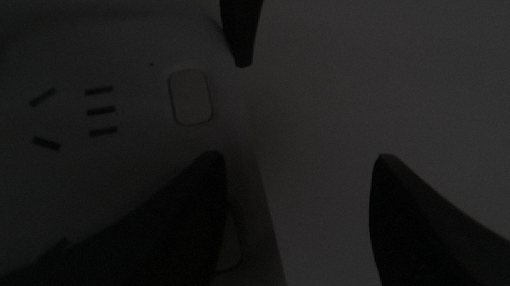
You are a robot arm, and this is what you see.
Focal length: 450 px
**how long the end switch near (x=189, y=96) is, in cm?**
1.7 cm

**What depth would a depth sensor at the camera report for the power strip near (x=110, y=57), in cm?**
12.7 cm

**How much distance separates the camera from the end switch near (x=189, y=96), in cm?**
12.9 cm

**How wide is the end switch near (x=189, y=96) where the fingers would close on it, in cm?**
1.1 cm

